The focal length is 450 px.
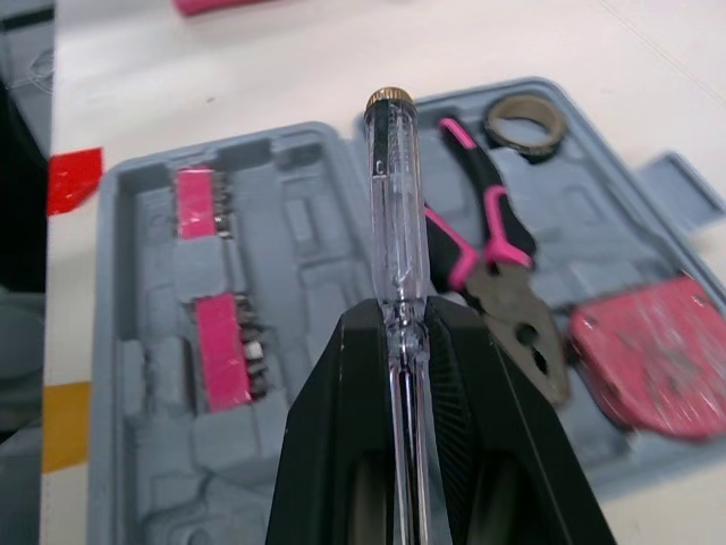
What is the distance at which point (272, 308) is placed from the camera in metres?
0.186

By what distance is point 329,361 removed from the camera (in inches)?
3.01

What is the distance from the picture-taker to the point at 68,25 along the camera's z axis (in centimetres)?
32.8

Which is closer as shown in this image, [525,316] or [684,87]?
[525,316]

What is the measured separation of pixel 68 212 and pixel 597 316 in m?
0.261

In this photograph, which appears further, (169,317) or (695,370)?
(169,317)

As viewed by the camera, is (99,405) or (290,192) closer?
(99,405)

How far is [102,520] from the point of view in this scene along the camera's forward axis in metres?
0.146

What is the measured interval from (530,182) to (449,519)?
18.0 cm

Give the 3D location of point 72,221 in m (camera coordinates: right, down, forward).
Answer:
(-0.151, -0.028, 0.227)

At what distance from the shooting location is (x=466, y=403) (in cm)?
6.4

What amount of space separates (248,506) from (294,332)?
2.55 inches

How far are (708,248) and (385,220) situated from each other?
18.3 centimetres

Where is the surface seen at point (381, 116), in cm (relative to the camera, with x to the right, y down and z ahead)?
(0.5, -4.0, 10.9)

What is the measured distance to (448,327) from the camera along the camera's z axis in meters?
0.080

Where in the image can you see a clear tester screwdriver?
(396, 193)

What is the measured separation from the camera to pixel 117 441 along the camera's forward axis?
16.0 centimetres

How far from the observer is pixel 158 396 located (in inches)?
6.61
